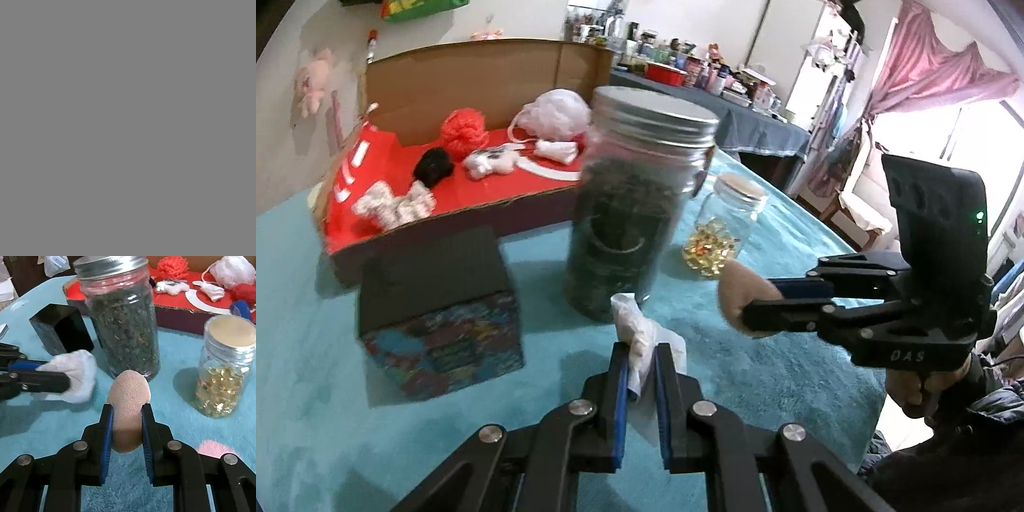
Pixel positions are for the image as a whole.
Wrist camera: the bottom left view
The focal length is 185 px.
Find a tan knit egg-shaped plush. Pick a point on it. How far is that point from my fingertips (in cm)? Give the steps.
Where the fingertips would meet: at (126, 413), depth ~ 12.9 cm
Tan knit egg-shaped plush: at (130, 399), depth ~ 11.2 cm
Ahead = object depth - fingertip depth = 11.2 - 12.9 = -1.7 cm
Right of the fingertips ~ 0.2 cm
Down from the fingertips ~ -1.4 cm
Distance = sqrt(ahead**2 + right**2 + down**2) = sqrt((-1.7)**2 + 0.2**2 + (-1.4)**2) = 2.2 cm
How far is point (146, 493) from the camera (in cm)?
10.9
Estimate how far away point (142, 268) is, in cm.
11.9
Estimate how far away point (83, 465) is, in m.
0.068
